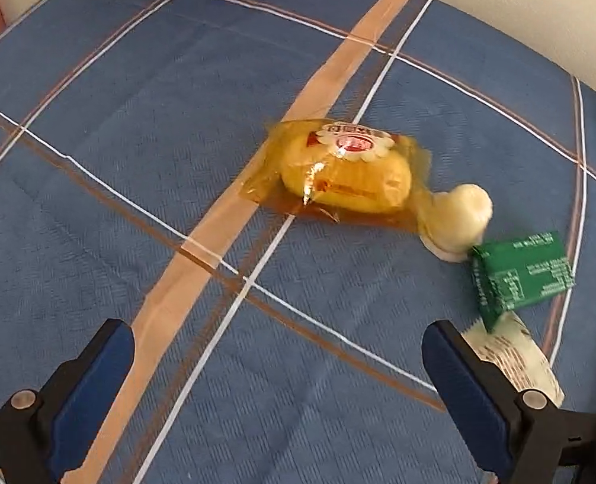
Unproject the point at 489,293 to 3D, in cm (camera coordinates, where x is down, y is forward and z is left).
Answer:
(3.1, 18.8, -11.0)

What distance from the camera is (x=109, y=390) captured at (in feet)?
0.273

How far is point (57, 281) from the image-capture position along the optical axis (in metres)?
0.187

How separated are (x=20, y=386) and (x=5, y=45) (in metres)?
0.378

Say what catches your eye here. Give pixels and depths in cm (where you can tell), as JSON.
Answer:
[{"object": "clear shiny wrapper", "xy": [345, 176]}, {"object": "little cream-white sweet", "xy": [459, 216], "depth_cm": 19.1}, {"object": "blue checked tablecloth", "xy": [100, 146], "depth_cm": 22.4}]

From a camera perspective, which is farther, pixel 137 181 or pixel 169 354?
pixel 137 181

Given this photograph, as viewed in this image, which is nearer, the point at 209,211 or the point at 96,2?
the point at 209,211

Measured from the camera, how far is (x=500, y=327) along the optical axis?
18.9cm

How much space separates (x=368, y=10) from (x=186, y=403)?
1.190 feet

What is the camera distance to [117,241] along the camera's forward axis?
20.0 cm

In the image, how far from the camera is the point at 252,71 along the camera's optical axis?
0.842ft

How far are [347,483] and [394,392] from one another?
0.185 feet

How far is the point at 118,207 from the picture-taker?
0.681ft

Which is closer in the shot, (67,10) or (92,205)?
(92,205)

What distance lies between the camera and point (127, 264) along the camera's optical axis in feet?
0.641

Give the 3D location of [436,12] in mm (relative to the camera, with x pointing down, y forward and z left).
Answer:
(-242, 314, -153)

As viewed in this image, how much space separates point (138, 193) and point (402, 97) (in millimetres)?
203

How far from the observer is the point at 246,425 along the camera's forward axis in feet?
0.557
